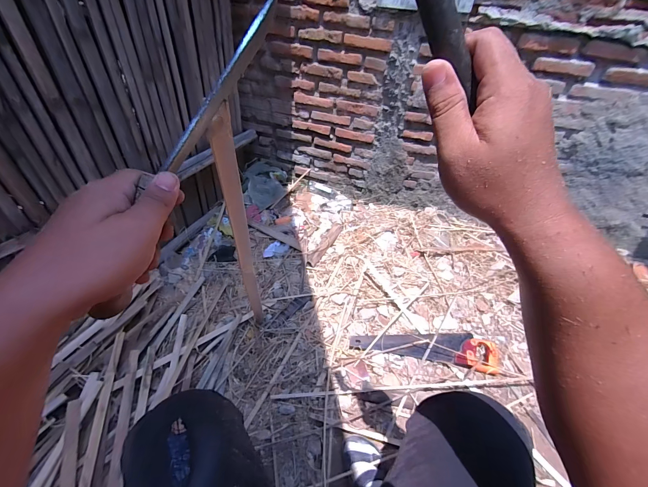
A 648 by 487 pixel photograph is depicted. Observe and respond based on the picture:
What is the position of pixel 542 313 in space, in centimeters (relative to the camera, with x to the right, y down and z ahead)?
(15.3, 4.9, 20.3)

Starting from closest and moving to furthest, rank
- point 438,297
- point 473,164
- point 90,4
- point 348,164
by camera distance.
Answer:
point 473,164
point 90,4
point 438,297
point 348,164

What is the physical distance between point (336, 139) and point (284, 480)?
140.7 cm

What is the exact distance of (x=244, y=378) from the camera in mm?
889

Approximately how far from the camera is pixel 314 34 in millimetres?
1319

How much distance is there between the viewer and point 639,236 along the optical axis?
1.464m

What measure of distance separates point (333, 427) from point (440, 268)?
0.796 metres

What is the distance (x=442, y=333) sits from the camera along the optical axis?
1.042m

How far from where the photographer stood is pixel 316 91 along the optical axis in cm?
144.6

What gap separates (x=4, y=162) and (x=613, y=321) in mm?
1079

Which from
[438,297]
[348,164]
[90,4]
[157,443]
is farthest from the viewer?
[348,164]

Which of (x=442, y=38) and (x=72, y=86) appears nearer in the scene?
(x=442, y=38)

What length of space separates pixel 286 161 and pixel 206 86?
58.3 cm

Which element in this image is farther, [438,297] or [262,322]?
[438,297]

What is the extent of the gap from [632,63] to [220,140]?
1.673m

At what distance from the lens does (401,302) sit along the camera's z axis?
1103mm

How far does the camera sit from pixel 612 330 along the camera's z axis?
17.6 cm

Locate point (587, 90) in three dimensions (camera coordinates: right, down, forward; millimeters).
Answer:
(1103, -641, 1222)

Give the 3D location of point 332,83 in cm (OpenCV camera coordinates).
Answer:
(4.0, -76.6, 140.2)

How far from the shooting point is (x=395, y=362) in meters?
0.939

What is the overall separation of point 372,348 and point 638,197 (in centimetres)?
150.4

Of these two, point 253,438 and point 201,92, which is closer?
point 253,438

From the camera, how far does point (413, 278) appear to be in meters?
1.209
